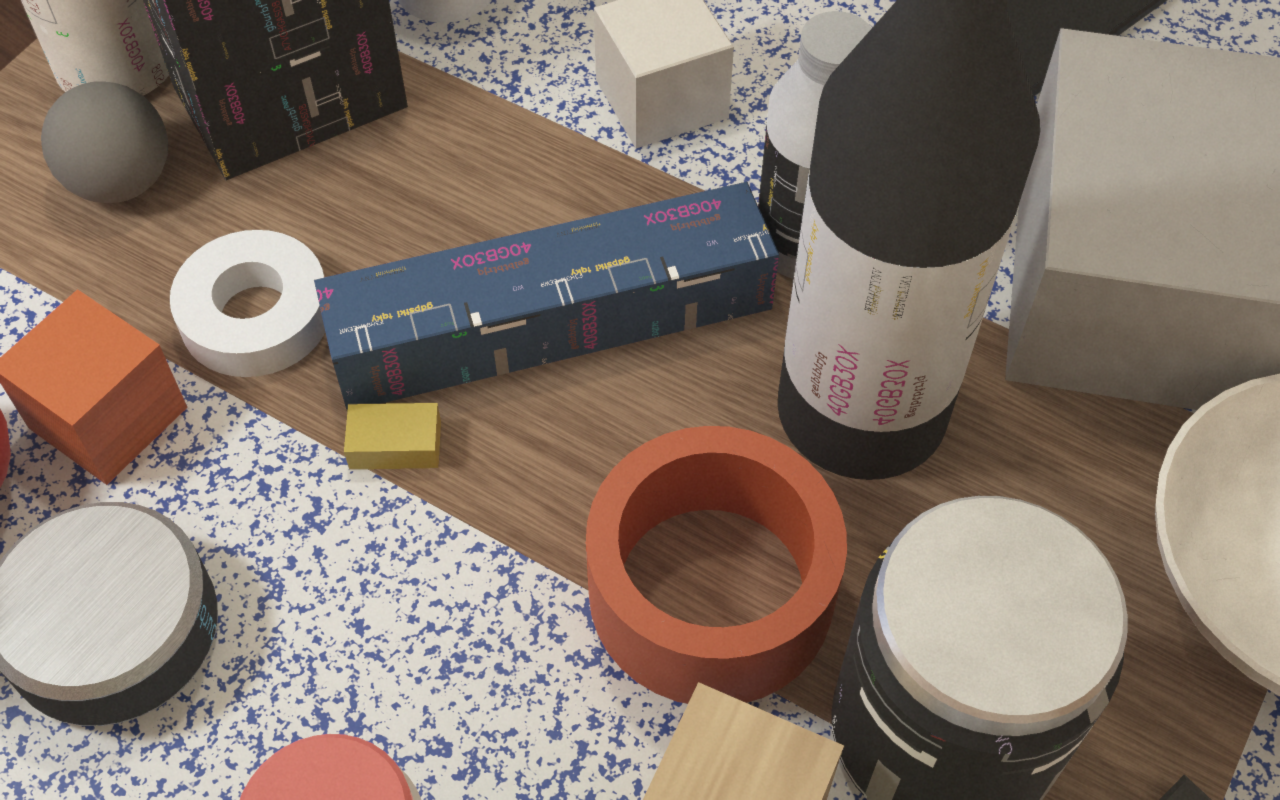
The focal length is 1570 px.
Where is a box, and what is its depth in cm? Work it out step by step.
Position in the image: (547, 294)
Opposite edges: (329, 345), (772, 241)
Size in pixels = sqrt((772 - 329)**2 + (345 - 241)**2) = 455 px
True size ~ 19.7 cm
Distance = focal length * true size / size in pixels = 1570 * 19.7 / 455 = 68.0 cm
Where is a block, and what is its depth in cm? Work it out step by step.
Position in the image: (91, 386)
Opposite edges: (35, 326), (148, 443)
Size in pixels = sqrt((148 - 35)**2 + (443 - 326)**2) = 163 px
True size ~ 6.8 cm
Distance = focal length * true size / size in pixels = 1570 * 6.8 / 163 = 65.5 cm
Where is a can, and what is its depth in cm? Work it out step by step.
Position in the image: (104, 613)
Opposite edges: (108, 502), (108, 724)
Size in pixels = 724 - 502 = 222 px
True size ~ 8.7 cm
Distance = focal length * true size / size in pixels = 1570 * 8.7 / 222 = 61.5 cm
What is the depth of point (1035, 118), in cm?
52.9
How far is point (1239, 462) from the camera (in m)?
0.662
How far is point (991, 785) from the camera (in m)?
0.535
